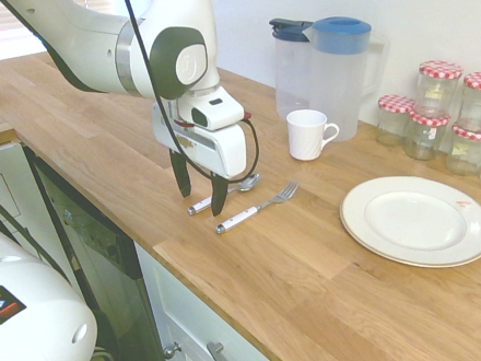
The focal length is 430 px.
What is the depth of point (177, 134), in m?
0.696
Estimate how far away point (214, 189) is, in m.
0.706
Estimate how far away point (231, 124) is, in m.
0.622
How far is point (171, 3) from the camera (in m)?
0.525
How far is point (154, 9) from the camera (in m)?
0.518
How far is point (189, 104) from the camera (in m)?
0.608
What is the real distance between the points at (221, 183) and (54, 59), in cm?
28.3
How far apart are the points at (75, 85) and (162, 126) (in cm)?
17.6
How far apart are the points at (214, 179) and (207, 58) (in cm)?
19.3
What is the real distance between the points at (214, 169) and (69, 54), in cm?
24.3
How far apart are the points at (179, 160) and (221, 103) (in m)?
0.162
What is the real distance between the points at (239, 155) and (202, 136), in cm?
6.6
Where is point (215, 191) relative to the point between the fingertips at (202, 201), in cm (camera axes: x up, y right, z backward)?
1.1, 3.4, 6.5
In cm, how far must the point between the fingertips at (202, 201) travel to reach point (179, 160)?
8.3
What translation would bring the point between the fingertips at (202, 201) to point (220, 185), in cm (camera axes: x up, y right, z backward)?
2.2, 4.2, 7.0
